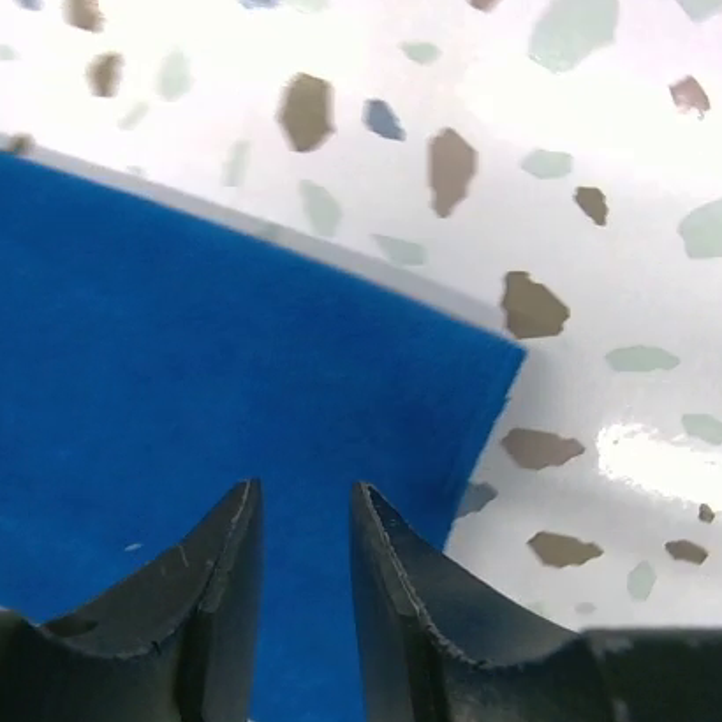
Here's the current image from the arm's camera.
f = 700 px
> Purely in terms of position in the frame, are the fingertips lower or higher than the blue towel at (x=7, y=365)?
lower
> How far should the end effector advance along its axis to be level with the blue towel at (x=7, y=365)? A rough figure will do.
roughly 7 cm
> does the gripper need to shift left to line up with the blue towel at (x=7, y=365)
yes
